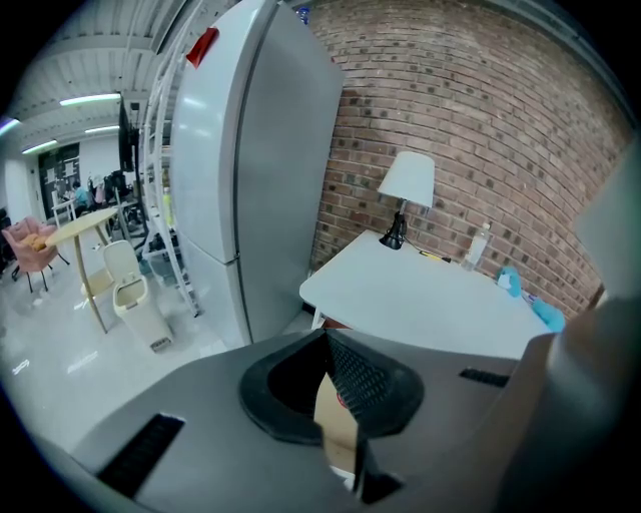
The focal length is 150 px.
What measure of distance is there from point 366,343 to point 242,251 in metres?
0.461

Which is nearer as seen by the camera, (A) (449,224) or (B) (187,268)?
(A) (449,224)

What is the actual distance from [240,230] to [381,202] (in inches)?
24.66

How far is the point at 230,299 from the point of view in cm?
45.0

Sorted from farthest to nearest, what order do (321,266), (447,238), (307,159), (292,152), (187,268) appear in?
(321,266) > (187,268) > (447,238) > (307,159) > (292,152)

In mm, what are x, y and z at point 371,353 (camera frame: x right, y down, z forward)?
(24, 49, 64)

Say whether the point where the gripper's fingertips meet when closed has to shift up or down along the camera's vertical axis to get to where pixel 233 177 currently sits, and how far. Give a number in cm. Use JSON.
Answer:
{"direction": "up", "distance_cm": 24.2}

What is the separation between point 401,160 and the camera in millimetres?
457

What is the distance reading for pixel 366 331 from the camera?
0.226 m

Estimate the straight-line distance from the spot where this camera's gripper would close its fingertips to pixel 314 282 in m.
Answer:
0.206

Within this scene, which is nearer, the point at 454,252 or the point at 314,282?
the point at 314,282

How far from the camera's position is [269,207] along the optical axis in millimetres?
478

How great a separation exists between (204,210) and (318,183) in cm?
51.6

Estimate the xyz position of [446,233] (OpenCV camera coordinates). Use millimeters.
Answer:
(579, -90, 593)

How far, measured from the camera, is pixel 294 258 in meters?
0.761

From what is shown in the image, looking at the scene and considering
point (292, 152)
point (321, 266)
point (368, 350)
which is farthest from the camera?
point (321, 266)

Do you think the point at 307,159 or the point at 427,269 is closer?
the point at 427,269

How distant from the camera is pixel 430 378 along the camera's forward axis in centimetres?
4.1

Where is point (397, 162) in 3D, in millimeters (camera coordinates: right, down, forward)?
(270, -328, 470)

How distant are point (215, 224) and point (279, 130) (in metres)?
0.332

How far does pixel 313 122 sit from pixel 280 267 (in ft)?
2.035

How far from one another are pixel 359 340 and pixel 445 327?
0.979ft

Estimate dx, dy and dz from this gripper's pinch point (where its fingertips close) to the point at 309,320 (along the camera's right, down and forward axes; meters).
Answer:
(-0.103, 0.450, 0.969)

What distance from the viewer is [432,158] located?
0.516 metres

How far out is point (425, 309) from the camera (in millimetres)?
291

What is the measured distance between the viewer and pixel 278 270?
2.189 ft

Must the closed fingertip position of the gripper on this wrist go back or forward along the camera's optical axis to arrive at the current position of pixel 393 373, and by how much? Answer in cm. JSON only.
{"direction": "back", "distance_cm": 6.4}
